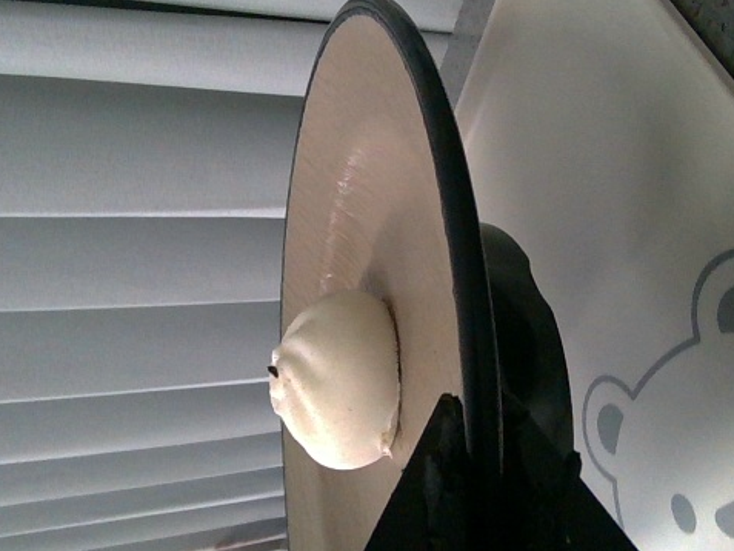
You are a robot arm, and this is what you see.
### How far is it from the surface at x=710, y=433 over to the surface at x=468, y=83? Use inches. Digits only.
7.4

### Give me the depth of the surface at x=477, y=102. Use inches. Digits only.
11.2

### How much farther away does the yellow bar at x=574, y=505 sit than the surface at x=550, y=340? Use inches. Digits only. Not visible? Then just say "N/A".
N/A

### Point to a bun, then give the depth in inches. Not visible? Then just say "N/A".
x=336, y=377, 6.9 inches

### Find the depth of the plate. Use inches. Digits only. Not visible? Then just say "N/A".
7.4

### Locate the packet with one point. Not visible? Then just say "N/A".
N/A

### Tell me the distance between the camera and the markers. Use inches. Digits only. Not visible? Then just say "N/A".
N/A

